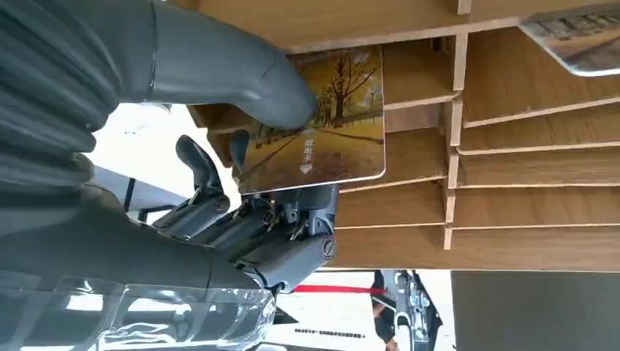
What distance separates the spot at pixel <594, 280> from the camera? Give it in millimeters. approximately 214 millimeters
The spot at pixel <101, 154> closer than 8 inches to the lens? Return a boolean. false
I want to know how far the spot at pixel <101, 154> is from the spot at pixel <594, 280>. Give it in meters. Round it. approximately 0.50 meters
